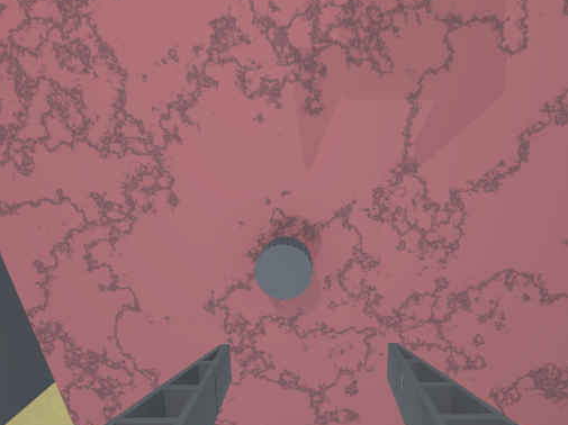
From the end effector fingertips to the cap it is 10.9cm.
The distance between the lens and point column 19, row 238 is 26.6cm.
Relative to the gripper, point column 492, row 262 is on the right.
